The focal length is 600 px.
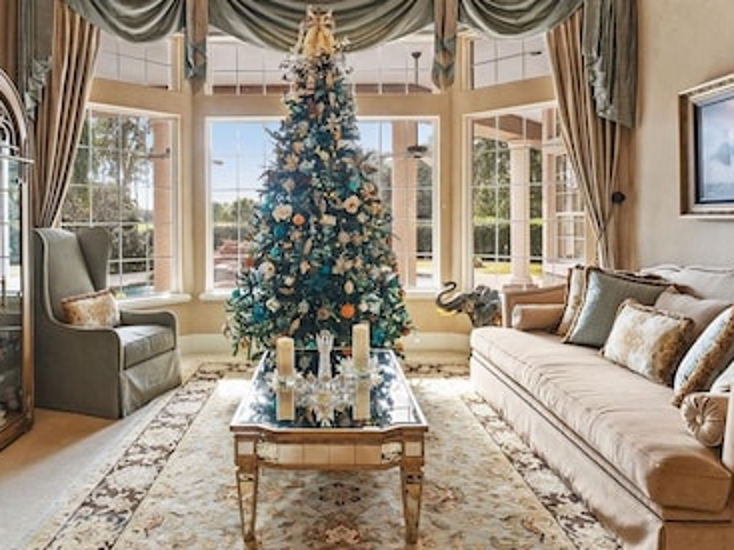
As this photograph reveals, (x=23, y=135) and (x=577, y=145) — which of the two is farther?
(x=577, y=145)

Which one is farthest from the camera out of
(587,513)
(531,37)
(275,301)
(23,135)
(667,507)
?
(531,37)

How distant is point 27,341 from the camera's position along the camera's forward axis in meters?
3.52

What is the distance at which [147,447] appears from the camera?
3387 mm

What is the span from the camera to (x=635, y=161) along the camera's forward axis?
14.7ft

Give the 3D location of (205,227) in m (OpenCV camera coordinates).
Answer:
(-1.52, -0.46, 5.45)

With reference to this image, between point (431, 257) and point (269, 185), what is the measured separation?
2120 mm

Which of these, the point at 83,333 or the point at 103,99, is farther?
the point at 103,99

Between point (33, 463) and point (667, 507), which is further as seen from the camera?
point (33, 463)

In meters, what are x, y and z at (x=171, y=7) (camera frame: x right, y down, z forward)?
(-1.63, -2.23, 4.67)

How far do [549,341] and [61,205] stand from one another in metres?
3.55

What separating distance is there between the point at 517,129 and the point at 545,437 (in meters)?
3.05

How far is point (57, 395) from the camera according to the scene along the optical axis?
390cm

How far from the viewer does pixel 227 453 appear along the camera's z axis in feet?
10.9

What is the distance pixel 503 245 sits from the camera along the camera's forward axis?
18.2 ft

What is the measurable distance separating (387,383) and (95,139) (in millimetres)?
3446

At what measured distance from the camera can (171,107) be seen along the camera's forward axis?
520 centimetres

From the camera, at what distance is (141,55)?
5045mm

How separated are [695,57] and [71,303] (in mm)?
4299

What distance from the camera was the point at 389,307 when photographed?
4306mm

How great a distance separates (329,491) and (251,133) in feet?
11.9

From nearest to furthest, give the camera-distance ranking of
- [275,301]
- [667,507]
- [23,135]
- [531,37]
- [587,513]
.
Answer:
1. [667,507]
2. [587,513]
3. [23,135]
4. [275,301]
5. [531,37]

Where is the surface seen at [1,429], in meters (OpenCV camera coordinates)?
(-2.06, 0.86, 3.28)
